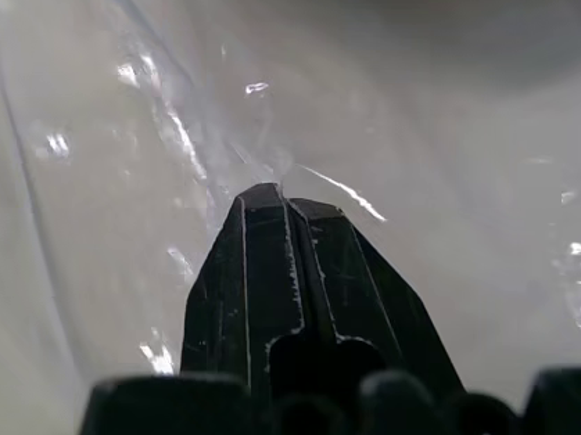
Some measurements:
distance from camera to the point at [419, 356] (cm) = 6.3
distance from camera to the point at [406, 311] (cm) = 6.9
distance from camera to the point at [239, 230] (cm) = 7.8
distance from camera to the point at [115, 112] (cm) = 15.2
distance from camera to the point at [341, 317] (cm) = 6.6
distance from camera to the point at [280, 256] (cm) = 7.2
